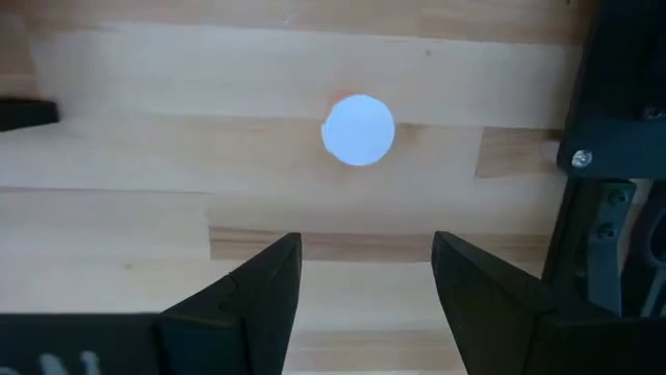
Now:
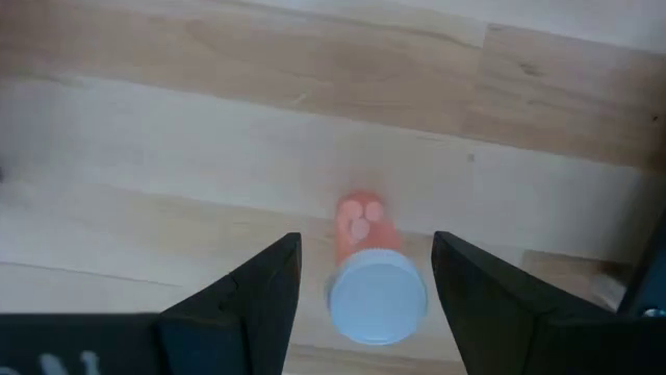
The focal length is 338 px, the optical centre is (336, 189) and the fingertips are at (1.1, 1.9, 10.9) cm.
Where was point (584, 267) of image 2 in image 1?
[531, 136]
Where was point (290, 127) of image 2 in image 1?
[284, 45]
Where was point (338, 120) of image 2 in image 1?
[321, 34]
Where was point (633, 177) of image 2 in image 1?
[560, 54]
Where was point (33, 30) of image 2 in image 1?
out of view
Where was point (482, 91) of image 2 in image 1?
out of view
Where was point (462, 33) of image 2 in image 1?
out of view
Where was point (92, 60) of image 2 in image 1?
[116, 7]
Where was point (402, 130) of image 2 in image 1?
[372, 37]
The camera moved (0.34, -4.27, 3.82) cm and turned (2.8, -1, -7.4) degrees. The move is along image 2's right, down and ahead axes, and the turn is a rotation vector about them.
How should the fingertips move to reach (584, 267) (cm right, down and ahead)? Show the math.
Match in image 1: (531, 136)
Lens distortion: small
With the camera's turn undone = (531, 136) rotated by (-2.8, 1, 7.4) degrees = (542, 178)
Parallax in y = 178 - 267 = -89 px
Pixels from centre = 178 - 189 = -11 px
Depth = (focal length * move down - pixels from centre * move ahead) / parallax = (338 * (-4.27) - (-11) * 3.82) / (-89) = (-1443.26 - (-42.02)) / (-89) = -1401.24 / (-89) = 15.7 cm
Right of the camera ≈ 11.7 cm
Down from the camera ≈ 3.7 cm
From the fingertips = (right, down, depth) - fingertips = (11.7, 3.7, 15.7) - (1.1, 1.9, 10.9) = (10.6, 1.8, 4.8) cm
Is that point where the fingertips would close? no
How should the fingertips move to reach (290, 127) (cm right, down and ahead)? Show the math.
Match in image 1: (284, 45)
Lens distortion: small
With the camera's turn undone = (284, 45) rotated by (-2.8, 1, 7.4) degrees = (308, 59)
Parallax in y = 59 - 127 = -68 px
Pixels from centre = 59 - 189 = -130 px
Depth = (focal length * move down - pixels from centre * move ahead) / parallax = (338 * (-4.27) - (-130) * 3.82) / (-68) = (-1443.26 - (-496.6)) / (-68) = -946.66 / (-68) = 13.9 cm
Right of the camera = (x - centre x) * depth / focal length = (290 - 336) * 13.9 / 338 = -1.9 cm
Down from the camera = (y - centre y) * depth / focal length = (127 - 189) * 13.9 / 338 = -2.5 cm
From the fingertips = (right, down, depth) - fingertips = (-1.9, -2.5, 13.9) - (1.1, 1.9, 10.9) = (-3.0, -4.4, 3.0) cm
Is that point where the fingertips would close? no
